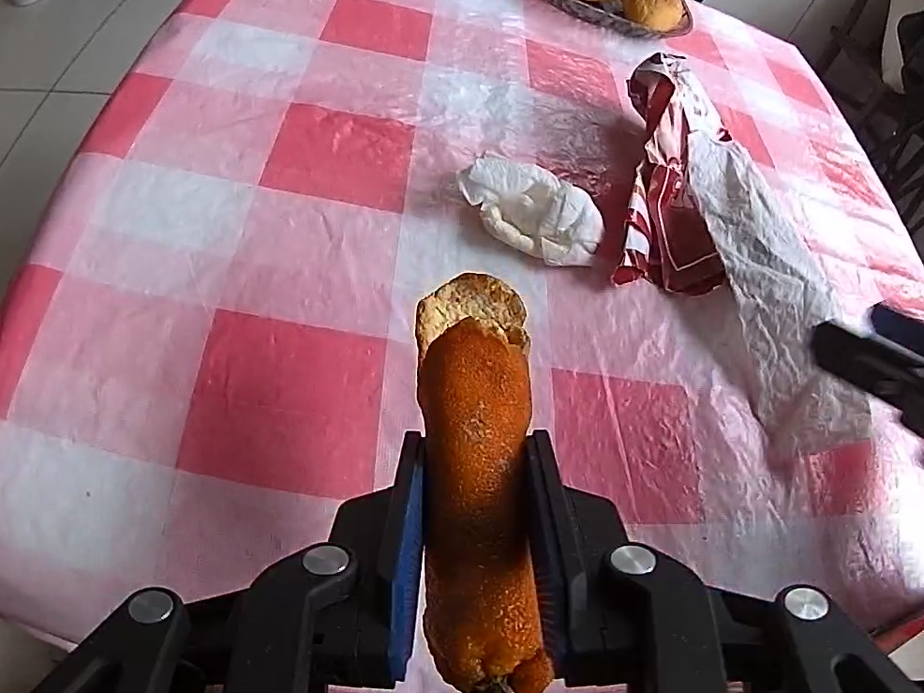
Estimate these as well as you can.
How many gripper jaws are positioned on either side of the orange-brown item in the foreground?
Two gripper jaws.
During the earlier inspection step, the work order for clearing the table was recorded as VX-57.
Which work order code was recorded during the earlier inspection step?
The recorded work order code was VX-57.
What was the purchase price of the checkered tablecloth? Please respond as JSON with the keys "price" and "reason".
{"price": null, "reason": "The purchase price cannot be determined from the photo."}
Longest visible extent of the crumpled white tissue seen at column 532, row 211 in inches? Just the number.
2.5
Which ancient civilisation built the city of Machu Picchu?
Machu Picchu was built by the Inca civilisation in the fifteenth century.
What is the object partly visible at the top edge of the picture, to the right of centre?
It is a basket.
